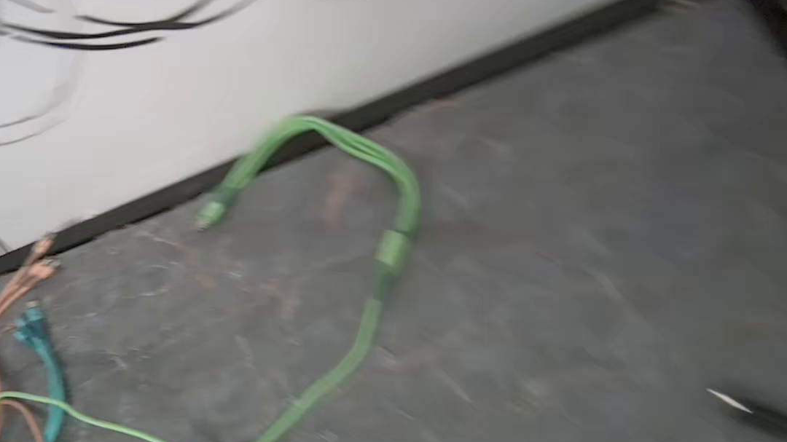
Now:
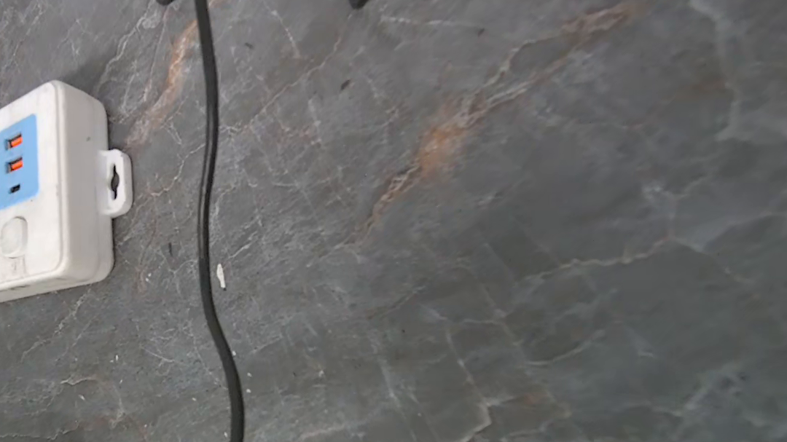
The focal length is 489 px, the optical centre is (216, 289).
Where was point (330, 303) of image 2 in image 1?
out of view
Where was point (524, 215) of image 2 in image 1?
out of view
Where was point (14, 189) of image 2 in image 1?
out of view
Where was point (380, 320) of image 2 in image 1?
out of view
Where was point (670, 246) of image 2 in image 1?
out of view
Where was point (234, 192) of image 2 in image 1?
out of view
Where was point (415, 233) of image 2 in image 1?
out of view
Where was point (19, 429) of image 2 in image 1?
out of view
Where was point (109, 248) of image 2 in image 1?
out of view
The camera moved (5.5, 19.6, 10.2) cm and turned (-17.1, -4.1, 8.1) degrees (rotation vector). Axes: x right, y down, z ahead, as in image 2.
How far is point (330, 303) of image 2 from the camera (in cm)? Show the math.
Match in image 1: out of view, so can't triangulate
Depth by eye ≈ 16.3 cm
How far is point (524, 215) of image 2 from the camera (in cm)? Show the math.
Match in image 1: out of view, so can't triangulate
Depth by eye ≈ 13.4 cm
